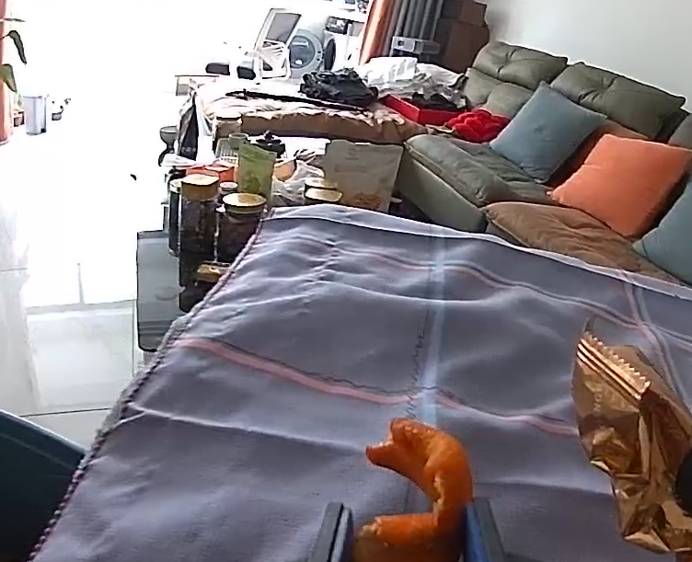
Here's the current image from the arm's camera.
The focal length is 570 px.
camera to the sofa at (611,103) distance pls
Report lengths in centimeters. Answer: around 206 cm
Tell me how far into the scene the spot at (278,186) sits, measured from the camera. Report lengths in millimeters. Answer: around 1198 mm
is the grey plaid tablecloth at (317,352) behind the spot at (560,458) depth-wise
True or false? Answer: true
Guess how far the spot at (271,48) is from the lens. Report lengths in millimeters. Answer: around 3579 mm
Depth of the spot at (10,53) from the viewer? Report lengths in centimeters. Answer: around 280 cm
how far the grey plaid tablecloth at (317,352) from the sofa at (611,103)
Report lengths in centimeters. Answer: around 222 cm
